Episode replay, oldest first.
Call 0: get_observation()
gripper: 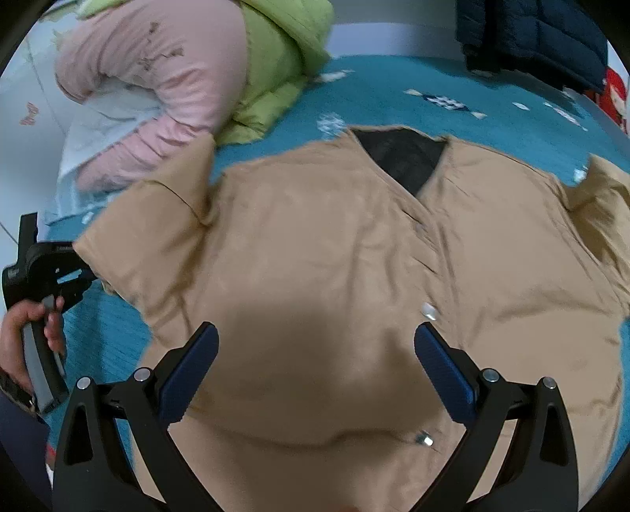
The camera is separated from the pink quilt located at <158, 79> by 9.2 inches.
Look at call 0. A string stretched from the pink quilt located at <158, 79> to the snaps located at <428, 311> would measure 17.7 inches.
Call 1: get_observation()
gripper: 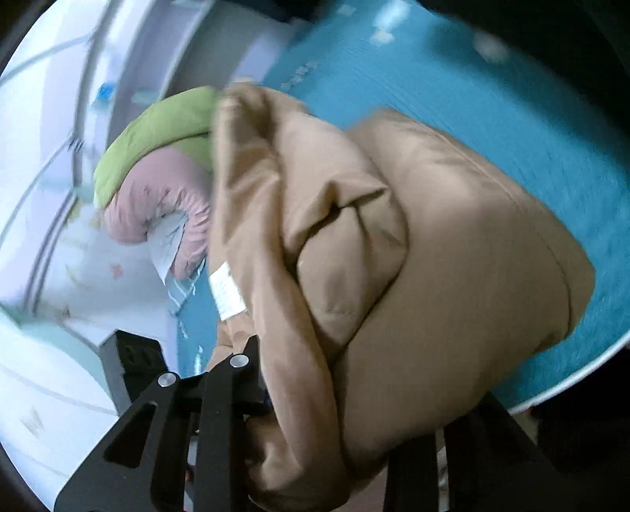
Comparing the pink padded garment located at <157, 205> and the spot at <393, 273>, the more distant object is the pink padded garment located at <157, 205>.
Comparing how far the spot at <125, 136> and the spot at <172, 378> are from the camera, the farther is the spot at <125, 136>.
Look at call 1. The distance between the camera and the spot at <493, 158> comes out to 6.3 inches.
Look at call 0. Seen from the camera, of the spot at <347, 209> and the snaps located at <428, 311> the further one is the spot at <347, 209>.
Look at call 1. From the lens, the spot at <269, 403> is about 2.5 inches away.
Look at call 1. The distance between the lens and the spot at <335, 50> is 17.3 inches.
